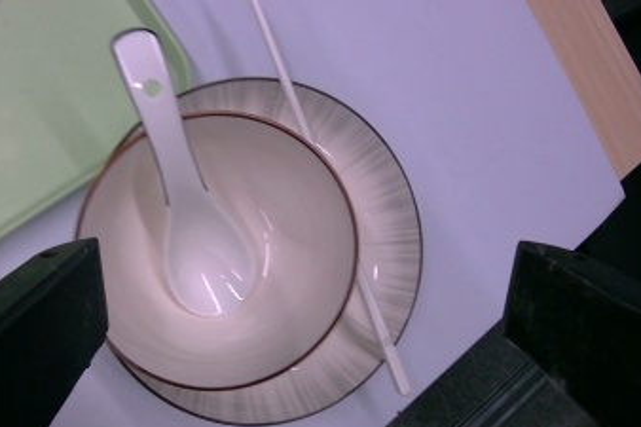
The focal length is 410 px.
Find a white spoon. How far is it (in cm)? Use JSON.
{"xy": [209, 251], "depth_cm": 20.6}
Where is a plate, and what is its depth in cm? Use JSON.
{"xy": [294, 393], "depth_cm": 22.6}
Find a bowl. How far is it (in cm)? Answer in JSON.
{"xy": [268, 175], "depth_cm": 20.6}
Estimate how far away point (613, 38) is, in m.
0.349
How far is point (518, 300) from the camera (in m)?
0.086
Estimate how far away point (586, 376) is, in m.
0.070
